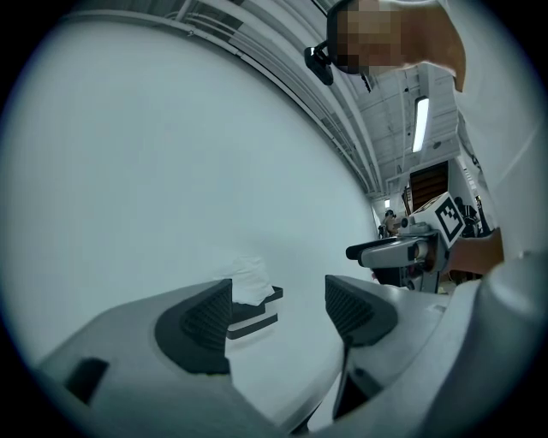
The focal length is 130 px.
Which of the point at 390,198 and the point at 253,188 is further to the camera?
the point at 390,198

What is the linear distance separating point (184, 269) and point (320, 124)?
5.496 feet

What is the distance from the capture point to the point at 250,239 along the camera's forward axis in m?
0.398

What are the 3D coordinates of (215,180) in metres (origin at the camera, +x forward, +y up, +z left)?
(0.358, 0.111, 0.179)

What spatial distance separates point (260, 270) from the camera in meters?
0.290

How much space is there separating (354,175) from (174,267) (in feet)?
10.824

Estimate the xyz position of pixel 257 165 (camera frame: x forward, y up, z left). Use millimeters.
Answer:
(498, 213, 72)

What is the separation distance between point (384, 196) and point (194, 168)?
514.6cm

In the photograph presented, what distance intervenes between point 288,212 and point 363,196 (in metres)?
3.173

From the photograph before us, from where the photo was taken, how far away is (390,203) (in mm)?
4181

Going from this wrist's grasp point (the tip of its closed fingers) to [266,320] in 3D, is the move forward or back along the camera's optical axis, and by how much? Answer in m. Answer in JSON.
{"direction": "forward", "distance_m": 0.171}

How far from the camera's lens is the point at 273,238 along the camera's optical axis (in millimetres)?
466

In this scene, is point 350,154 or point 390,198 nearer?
point 350,154

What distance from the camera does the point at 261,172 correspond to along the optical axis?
0.508 m

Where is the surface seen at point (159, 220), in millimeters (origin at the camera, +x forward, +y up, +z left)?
(235, -5, 261)

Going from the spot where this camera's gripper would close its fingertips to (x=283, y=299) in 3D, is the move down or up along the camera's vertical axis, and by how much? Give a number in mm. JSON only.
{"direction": "down", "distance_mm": 248}

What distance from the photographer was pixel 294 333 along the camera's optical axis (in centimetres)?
41.6

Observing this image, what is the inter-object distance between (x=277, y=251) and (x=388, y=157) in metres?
3.289

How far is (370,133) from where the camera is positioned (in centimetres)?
169.0

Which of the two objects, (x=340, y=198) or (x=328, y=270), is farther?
(x=340, y=198)

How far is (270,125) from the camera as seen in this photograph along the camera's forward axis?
25.74 inches

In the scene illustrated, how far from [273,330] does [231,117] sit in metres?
0.848

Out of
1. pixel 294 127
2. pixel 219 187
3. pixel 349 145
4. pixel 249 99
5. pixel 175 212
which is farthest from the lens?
pixel 349 145

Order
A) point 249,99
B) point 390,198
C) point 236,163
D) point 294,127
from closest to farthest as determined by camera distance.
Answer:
point 236,163
point 249,99
point 294,127
point 390,198

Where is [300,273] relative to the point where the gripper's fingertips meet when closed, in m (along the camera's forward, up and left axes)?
(0.418, -0.187, -0.103)

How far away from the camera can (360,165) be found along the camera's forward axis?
7.121 feet

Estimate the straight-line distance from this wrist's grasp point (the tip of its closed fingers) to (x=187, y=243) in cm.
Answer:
26.8
